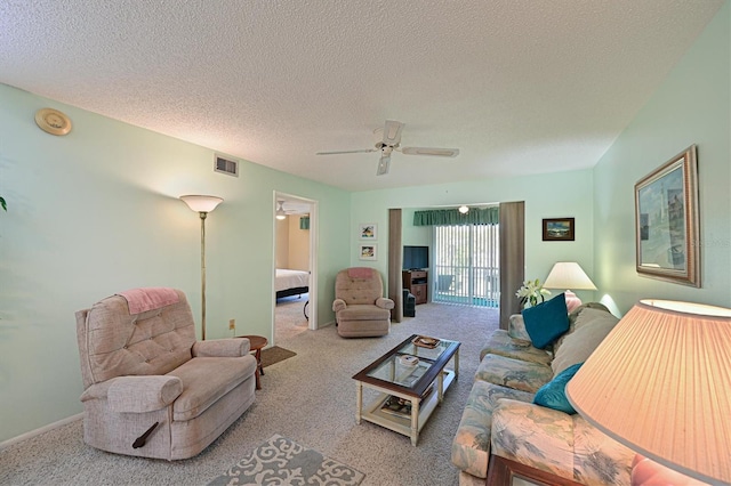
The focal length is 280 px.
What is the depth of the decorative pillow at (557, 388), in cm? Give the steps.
Edges: (573, 364), (573, 414)
Real size ≈ 24.6 cm
Size in pixels = 414 - 364 = 50 px
Distance = focal length * real size / size in pixels = 280 * 24.6 / 50 = 137.8 cm
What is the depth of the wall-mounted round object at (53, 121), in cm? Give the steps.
Edges: (34, 115), (72, 128)
Real size ≈ 29.5 cm
Size in pixels = sqrt((72 - 34)^2 + (128 - 115)^2) = 40 px
Distance = focal length * real size / size in pixels = 280 * 29.5 / 40 = 206.5 cm
